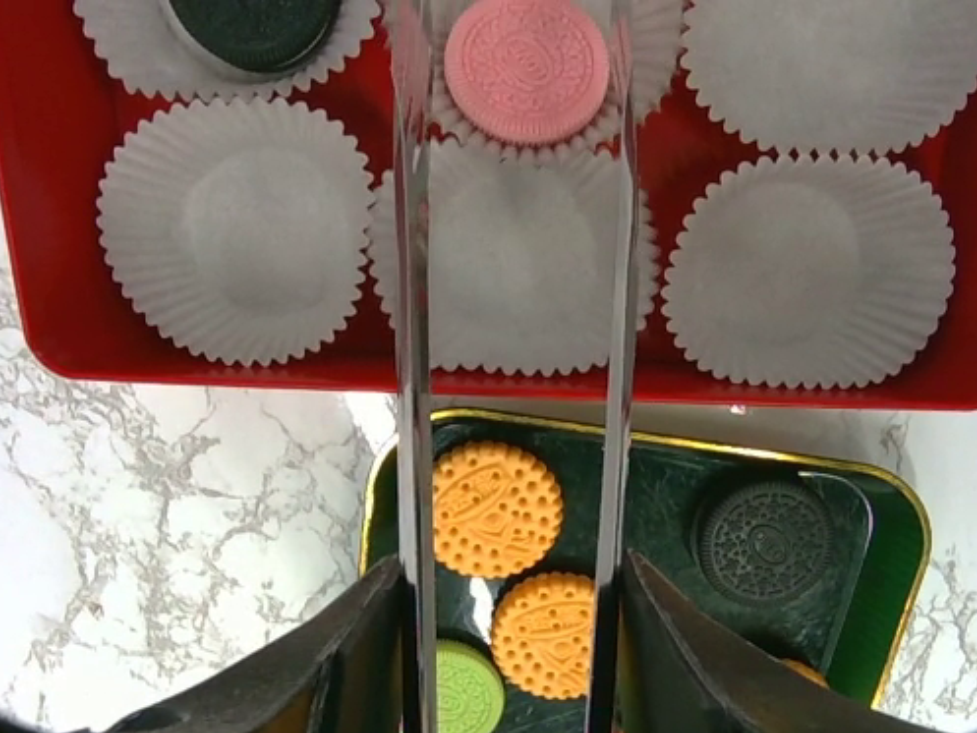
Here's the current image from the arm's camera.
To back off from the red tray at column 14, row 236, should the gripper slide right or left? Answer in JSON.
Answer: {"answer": "right"}
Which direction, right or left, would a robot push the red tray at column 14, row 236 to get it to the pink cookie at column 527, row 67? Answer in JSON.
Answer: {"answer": "right"}
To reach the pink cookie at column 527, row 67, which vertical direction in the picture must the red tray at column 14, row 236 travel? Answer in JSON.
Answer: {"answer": "up"}
